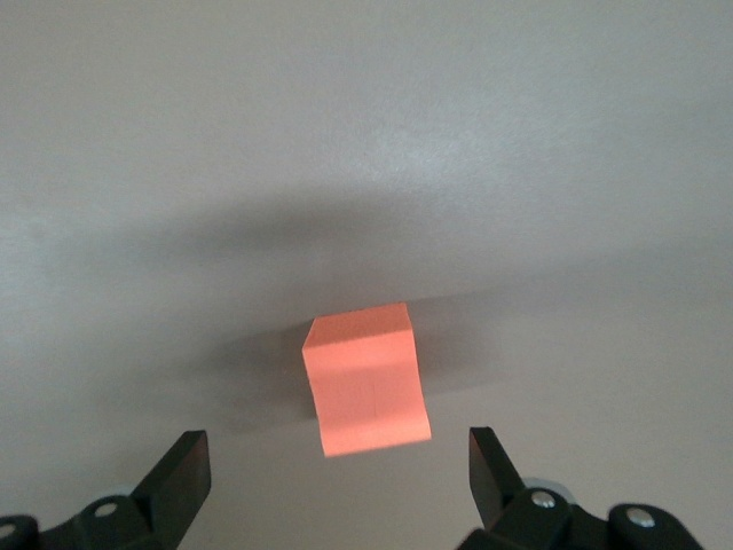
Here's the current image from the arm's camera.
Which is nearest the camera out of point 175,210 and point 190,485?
point 190,485
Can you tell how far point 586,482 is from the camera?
about 30.8 cm
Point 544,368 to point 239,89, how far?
about 26.1 cm
